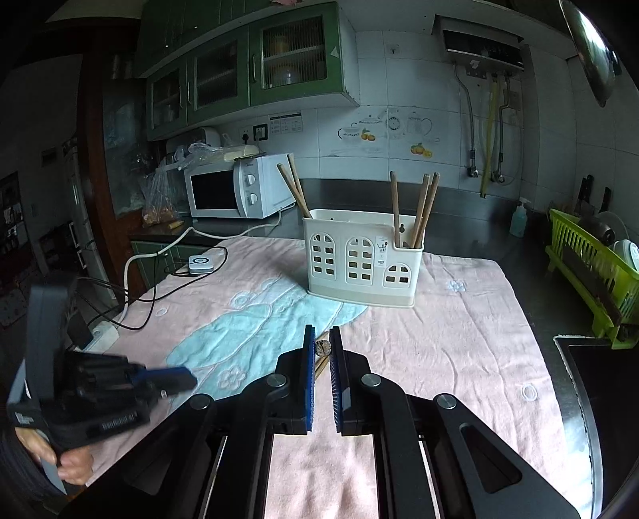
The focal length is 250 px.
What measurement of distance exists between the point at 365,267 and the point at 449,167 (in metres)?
0.87

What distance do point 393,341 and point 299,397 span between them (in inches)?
11.35

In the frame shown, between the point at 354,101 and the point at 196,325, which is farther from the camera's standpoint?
the point at 354,101

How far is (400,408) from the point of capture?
6.4 centimetres

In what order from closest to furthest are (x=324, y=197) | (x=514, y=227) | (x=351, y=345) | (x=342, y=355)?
(x=342, y=355) < (x=351, y=345) < (x=514, y=227) < (x=324, y=197)

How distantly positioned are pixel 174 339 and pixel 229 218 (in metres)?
0.79

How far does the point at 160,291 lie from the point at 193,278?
8.6 cm

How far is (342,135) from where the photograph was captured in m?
1.01

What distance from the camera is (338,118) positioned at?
3.205 ft

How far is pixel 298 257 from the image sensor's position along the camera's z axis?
1.952ft

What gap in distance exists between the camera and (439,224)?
34.16 inches

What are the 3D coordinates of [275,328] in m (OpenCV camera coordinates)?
(-0.068, 0.089, 0.373)

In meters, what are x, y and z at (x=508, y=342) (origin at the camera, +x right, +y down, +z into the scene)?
(0.300, 0.112, 0.293)

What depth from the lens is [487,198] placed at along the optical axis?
2.931ft

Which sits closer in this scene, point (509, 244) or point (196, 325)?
point (196, 325)

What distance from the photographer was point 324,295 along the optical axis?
44.2 centimetres

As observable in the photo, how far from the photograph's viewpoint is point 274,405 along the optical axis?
72 millimetres

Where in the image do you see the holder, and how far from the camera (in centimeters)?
(362,260), 38.3 centimeters
